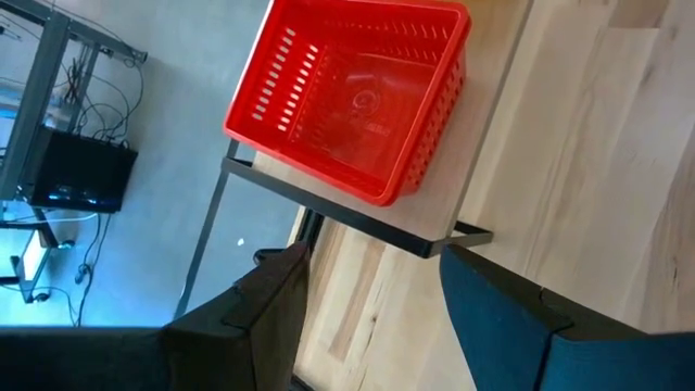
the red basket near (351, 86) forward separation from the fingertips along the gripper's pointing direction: 20.2 cm
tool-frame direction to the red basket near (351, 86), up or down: up
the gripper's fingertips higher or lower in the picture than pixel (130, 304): higher
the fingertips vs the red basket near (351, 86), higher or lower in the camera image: lower
